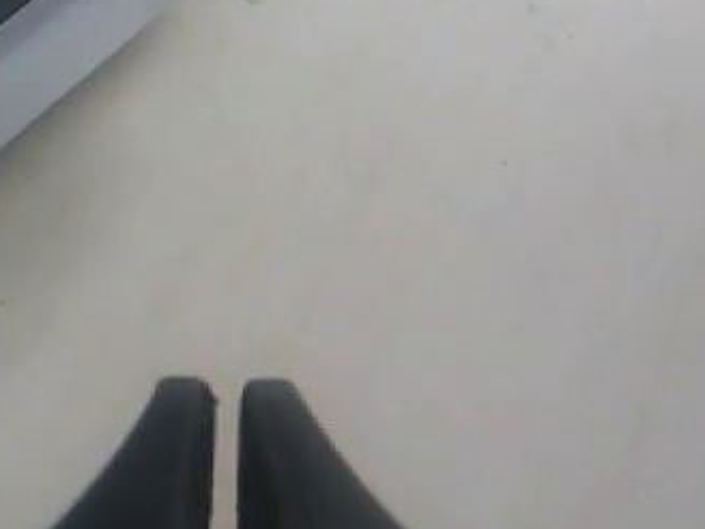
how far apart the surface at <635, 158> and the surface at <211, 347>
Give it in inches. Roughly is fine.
8
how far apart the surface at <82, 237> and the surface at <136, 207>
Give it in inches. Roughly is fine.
1
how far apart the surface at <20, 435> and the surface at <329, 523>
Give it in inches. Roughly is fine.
12
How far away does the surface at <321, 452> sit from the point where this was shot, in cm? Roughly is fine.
10
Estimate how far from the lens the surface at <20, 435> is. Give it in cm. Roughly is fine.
37
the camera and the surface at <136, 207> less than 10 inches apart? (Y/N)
N.
